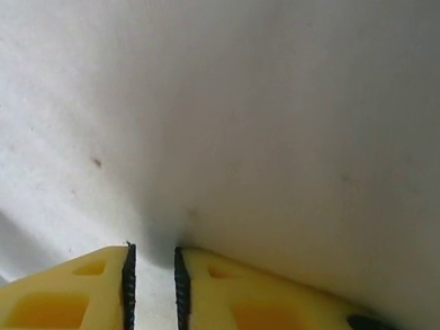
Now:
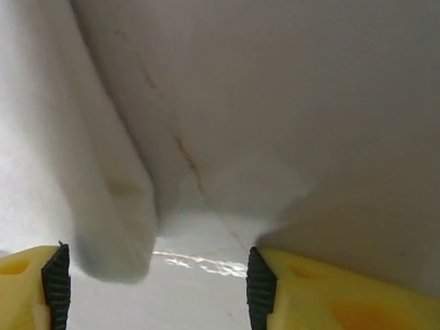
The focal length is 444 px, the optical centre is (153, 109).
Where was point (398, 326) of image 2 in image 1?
on the gripper
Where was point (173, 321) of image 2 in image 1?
out of view
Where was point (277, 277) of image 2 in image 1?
on the gripper
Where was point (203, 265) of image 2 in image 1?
out of view
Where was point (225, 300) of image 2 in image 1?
out of view
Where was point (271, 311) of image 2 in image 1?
on the gripper
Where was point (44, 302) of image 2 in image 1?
on the gripper
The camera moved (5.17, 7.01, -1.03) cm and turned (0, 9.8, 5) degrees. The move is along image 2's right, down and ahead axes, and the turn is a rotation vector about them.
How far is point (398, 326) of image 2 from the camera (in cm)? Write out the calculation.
Same point in image 1: it moves with the camera, so can't triangulate
Estimated depth ≈ 6.4 cm
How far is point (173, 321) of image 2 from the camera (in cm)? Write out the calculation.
Same point in image 1: out of view, so can't triangulate
Estimated depth ≈ 11.6 cm
